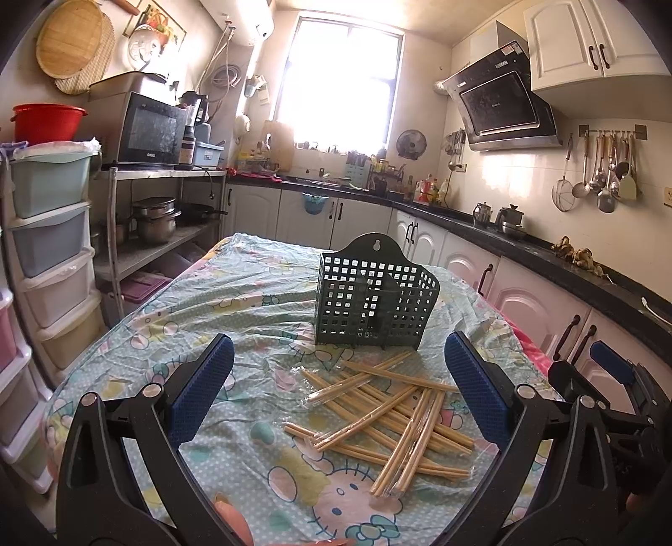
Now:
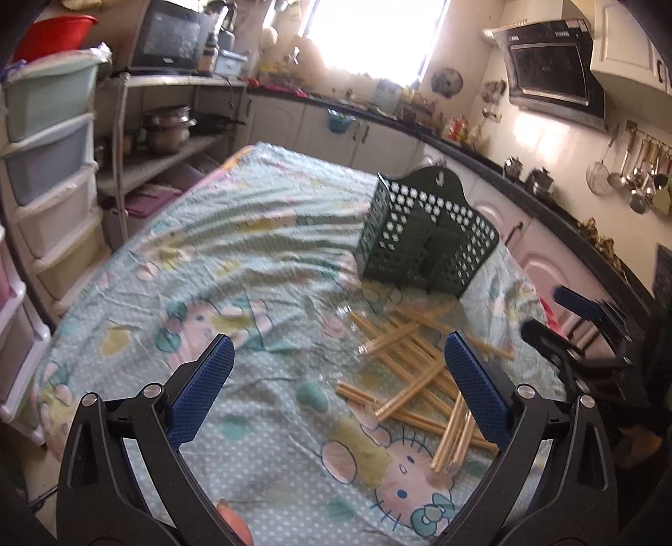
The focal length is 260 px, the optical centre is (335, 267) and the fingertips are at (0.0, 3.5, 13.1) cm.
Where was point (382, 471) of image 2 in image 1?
[318, 491]
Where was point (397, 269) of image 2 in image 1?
[347, 330]
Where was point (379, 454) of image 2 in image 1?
[316, 477]
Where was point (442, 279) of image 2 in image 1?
[394, 334]
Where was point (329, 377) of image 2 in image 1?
[278, 419]
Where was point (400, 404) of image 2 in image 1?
[342, 438]
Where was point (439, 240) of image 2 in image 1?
[383, 299]
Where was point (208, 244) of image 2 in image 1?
[188, 322]
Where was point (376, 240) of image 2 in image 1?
[322, 309]
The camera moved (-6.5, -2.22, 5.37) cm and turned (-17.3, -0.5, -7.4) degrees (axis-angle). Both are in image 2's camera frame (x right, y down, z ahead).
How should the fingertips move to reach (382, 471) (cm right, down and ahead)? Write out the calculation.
Match in image 1: (318, 491)
Lens distortion: too large to triangulate
Depth by eye ≈ 14.5 cm
Right of the camera ≈ 3.5 cm
Down from the camera ≈ 15.0 cm
Offset = (right, down, depth) − fingertips = (3.5, 15.0, 14.5) − (0.0, 3.5, 13.1) = (3.5, 11.5, 1.4) cm
Would the fingertips close on that exact spot? no
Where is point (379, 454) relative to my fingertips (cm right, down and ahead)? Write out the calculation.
Match in image 1: (316, 477)
Lens distortion: too large to triangulate
Depth by eye ≈ 15.6 cm
Right of the camera ≈ 3.3 cm
Down from the camera ≈ 14.0 cm
Offset = (right, down, depth) − fingertips = (3.3, 14.0, 15.6) − (0.0, 3.5, 13.1) = (3.3, 10.5, 2.5) cm
Would the fingertips close on that exact spot? no
